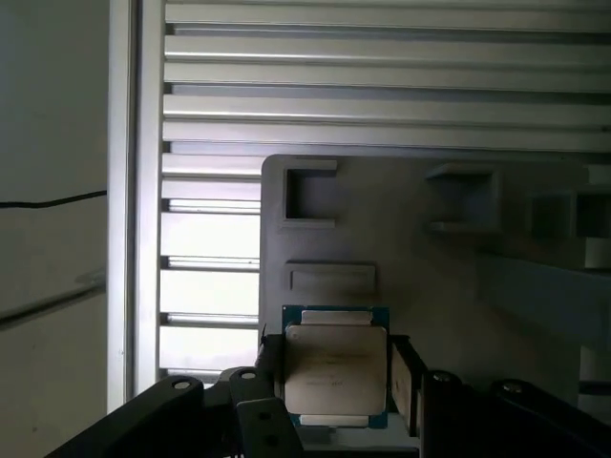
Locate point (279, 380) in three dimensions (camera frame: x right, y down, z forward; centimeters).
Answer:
(-1.1, 5.7, 14.7)

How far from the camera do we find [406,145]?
0.254 metres

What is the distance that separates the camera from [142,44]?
25.4 centimetres

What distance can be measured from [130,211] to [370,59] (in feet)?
0.636

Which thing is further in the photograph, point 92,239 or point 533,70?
point 92,239

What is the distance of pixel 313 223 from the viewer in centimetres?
21.3

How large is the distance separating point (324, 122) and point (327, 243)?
0.269 ft

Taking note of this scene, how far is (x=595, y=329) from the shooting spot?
13.6cm

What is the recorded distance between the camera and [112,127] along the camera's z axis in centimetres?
25.6

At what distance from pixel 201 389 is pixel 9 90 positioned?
1386 mm

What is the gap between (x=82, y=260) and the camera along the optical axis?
111.1cm

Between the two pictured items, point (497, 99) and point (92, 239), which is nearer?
point (497, 99)

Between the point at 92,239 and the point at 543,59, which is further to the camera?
the point at 92,239

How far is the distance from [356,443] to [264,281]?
0.414 ft

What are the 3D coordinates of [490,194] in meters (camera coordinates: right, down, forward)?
(0.104, -0.022, 0.212)

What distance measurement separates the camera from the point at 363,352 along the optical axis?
0.513 ft

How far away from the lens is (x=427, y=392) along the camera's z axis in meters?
0.108
